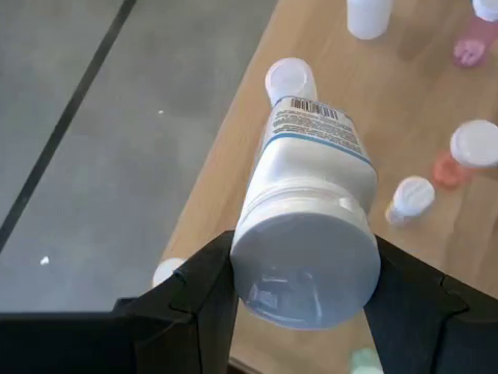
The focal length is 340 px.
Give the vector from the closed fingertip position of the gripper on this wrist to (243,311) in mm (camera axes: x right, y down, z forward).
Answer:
(-22, 73, 140)

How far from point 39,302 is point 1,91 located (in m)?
1.119

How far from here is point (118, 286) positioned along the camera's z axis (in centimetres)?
138.2

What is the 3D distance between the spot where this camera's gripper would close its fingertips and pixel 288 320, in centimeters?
2.5

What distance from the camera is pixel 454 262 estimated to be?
33.9cm

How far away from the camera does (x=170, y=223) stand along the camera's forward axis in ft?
4.523

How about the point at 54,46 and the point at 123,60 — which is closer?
the point at 123,60

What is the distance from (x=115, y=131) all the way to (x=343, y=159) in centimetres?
161.4

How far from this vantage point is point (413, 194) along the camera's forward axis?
0.166 metres

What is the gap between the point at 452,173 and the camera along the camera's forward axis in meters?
0.224

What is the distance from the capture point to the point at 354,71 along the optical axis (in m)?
0.266

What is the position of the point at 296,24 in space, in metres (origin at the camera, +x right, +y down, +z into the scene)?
(0.042, -0.143, 0.293)

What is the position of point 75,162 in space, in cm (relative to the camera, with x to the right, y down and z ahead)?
(-79.2, -11.1, 159.2)

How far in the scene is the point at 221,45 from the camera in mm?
1511

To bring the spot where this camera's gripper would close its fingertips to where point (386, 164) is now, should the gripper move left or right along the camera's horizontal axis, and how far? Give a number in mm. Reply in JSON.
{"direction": "right", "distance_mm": 83}

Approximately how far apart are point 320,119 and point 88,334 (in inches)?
4.04

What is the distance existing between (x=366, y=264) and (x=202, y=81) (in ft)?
4.950

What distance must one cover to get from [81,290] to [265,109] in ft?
4.704

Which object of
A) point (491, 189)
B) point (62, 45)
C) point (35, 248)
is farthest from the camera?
point (62, 45)

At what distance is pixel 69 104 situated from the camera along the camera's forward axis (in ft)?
5.526

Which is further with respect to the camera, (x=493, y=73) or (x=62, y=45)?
(x=62, y=45)

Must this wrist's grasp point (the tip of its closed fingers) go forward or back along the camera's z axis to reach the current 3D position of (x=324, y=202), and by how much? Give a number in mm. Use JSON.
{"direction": "back", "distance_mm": 26}

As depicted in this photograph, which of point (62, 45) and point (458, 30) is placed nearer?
point (458, 30)

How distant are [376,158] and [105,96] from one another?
1.635 meters

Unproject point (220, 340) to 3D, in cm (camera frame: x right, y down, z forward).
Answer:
(-0.7, 3.6, 7.8)

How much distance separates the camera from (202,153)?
4.630ft

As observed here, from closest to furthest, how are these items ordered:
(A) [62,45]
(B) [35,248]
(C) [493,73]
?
(C) [493,73]
(B) [35,248]
(A) [62,45]
